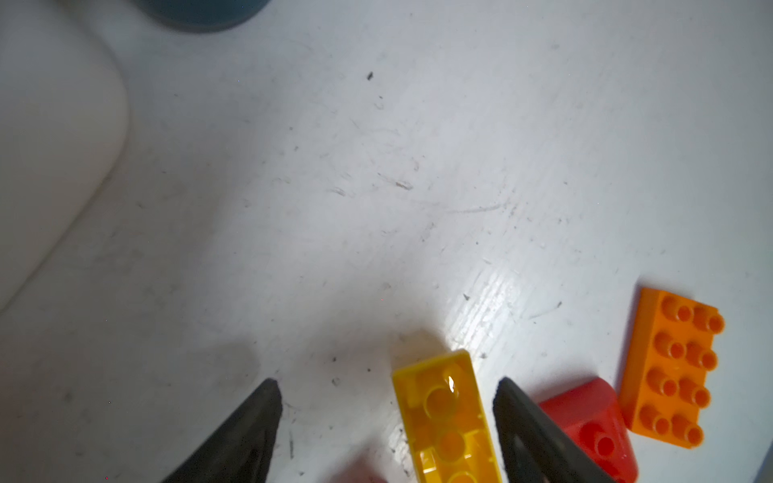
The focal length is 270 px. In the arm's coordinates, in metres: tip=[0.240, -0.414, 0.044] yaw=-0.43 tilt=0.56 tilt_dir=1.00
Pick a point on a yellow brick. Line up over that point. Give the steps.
Yellow brick: at (447, 422)
Spot straight below the gripper: (379, 358)
Offset right in the picture ≈ 0.026 m
Offset up in the picture ≈ -0.018 m
Picture right, in the arm's axes = (cos(yaw), sin(yaw)) = (cos(-0.43), sin(-0.43)) = (0.909, -0.417)
Picture up, in the arm's axes = (-sin(yaw), cos(yaw)) = (0.417, 0.909)
Move = offset right × picture right + offset up × picture up = 0.026 × (0.909, -0.417) + (-0.018) × (0.417, 0.909) = (0.016, -0.027) m
New position = tip + move = (0.240, -0.414) + (0.016, -0.027) = (0.256, -0.441) m
Length of the move = √(0.016² + (-0.027)²) = 0.031 m
Lined up before the move (within 0.02 m)? 0.031 ≥ 0.02, so no
